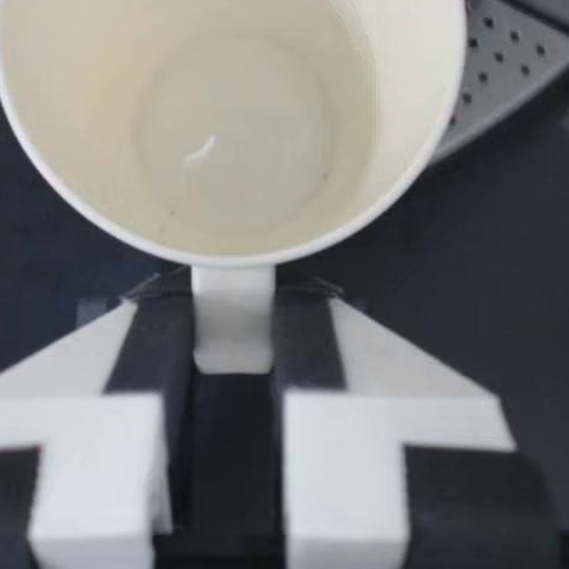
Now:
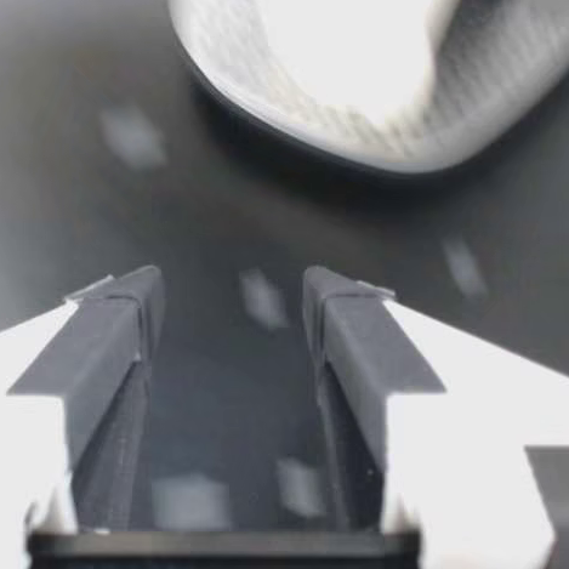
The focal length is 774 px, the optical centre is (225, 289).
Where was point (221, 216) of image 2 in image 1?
[26, 184]
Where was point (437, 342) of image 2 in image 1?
on the gripper
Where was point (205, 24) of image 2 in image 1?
out of view
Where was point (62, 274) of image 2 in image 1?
out of view
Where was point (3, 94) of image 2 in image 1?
out of view
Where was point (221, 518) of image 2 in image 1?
out of view
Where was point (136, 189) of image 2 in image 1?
out of view
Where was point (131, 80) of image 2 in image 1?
out of view
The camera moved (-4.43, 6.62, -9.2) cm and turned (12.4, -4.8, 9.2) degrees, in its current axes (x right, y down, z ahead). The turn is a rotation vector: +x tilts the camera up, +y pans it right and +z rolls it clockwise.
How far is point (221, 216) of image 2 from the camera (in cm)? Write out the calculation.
In image 1: (26, 184)
Lens distortion: small
Corrected for the turn = (26, 184) rotated by (-12.4, 4.8, -9.2) degrees = (94, 379)
Disparity in y = 379 - 216 = 163 px
Pixels from centre = 379 - 289 = 90 px
Depth = (focal length * move down - pixels from centre * move ahead) / disparity = (774 * 6.62 - 90 * (-9.2)) / 163 = (5123.88 - (-828)) / 163 = 5951.88 / 163 = 36.5 cm
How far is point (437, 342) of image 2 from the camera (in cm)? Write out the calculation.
In image 1: it moves with the camera, so can't triangulate
Depth by eye: about 8.4 cm
